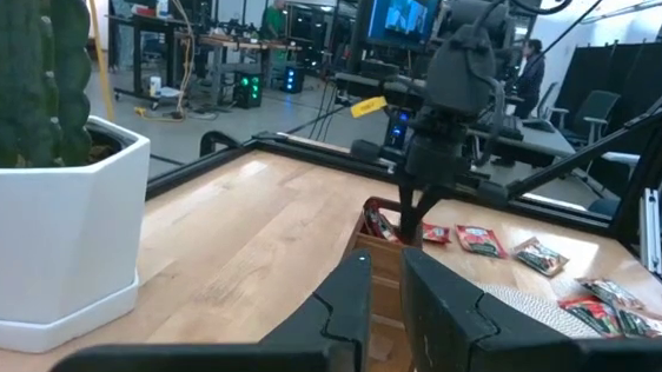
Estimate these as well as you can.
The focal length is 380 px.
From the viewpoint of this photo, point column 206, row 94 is 164.5 in away.
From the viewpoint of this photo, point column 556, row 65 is 165.3 in away.
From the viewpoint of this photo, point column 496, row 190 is 15.8 in away.
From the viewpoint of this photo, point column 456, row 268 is 18.9 in away.
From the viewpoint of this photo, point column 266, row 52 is 167.9 in away.
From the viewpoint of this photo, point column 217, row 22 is 153.9 in away.
